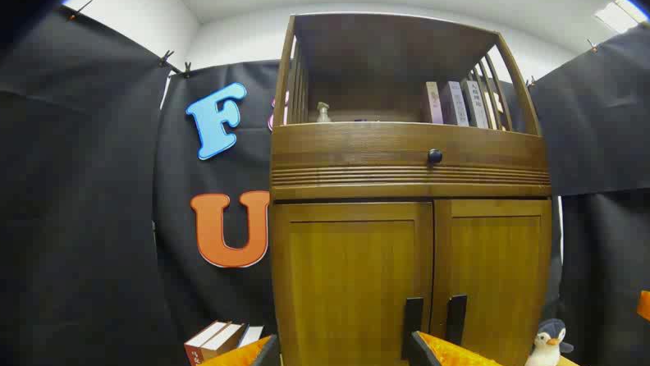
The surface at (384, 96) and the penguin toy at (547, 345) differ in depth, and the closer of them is the penguin toy at (547, 345).
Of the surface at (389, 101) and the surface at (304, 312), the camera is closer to the surface at (304, 312).
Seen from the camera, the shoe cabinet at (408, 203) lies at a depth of 407 mm.
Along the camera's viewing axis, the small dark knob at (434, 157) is 413 mm out.
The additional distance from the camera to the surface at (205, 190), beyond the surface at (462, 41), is 333 mm.
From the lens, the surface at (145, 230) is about 786 mm away.
